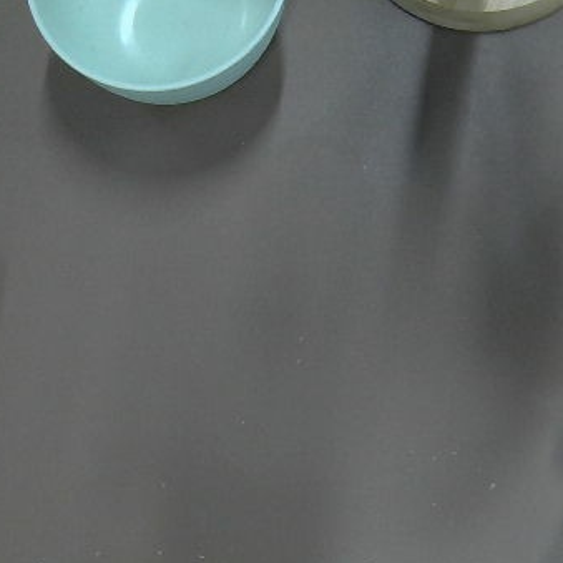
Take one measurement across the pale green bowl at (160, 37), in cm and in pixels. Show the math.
Physical span: about 11.3 cm
Opposite edges: (45, 38), (271, 38)
Span in pixels = 271 - 45 = 226 px
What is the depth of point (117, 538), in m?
0.405
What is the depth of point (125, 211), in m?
0.427
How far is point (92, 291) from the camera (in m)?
0.422
